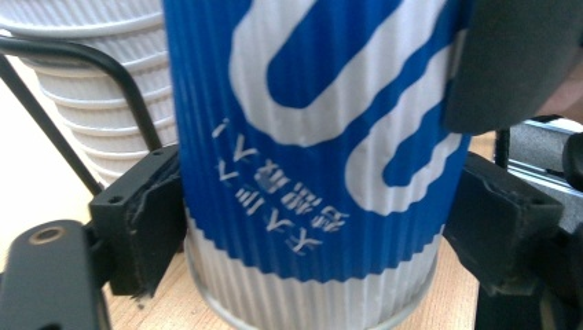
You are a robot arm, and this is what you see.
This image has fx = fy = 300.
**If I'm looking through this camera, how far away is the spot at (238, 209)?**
About 6.4 cm.

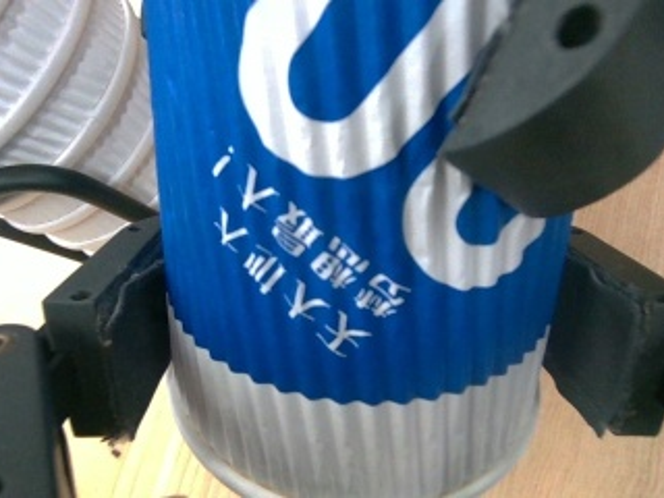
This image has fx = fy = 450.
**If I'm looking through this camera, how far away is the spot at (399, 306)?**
About 6.1 cm.

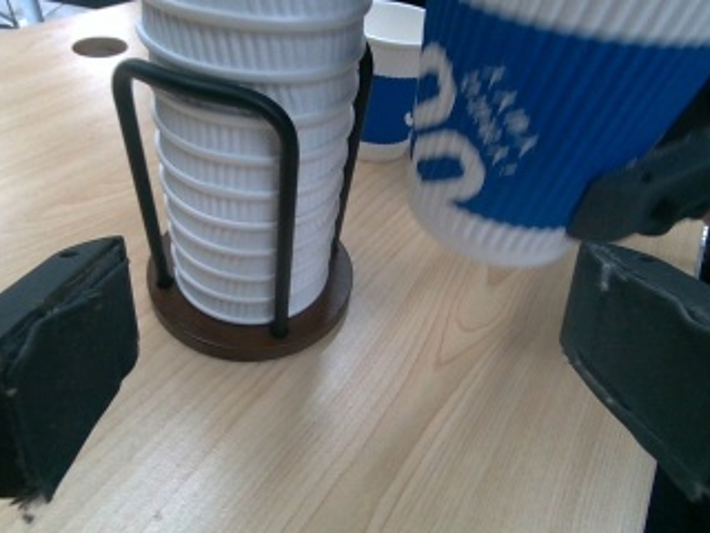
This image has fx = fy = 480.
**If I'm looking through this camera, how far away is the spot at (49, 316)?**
About 6.7 cm.

